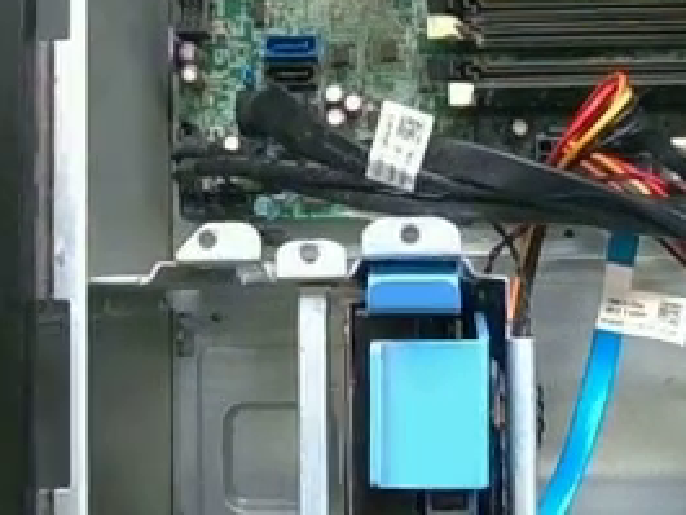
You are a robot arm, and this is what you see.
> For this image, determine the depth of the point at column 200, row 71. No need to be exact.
0.33 m
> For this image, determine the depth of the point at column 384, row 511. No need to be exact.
0.19 m
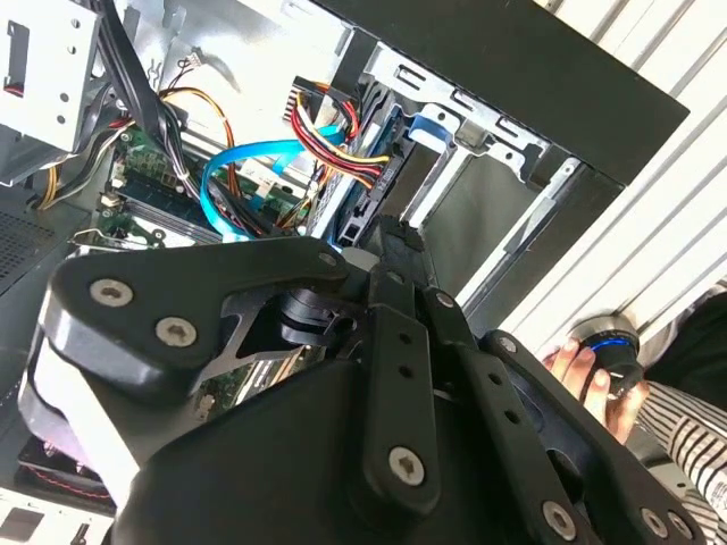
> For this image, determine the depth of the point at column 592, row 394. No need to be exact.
0.42 m
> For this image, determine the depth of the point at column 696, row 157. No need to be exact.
0.36 m
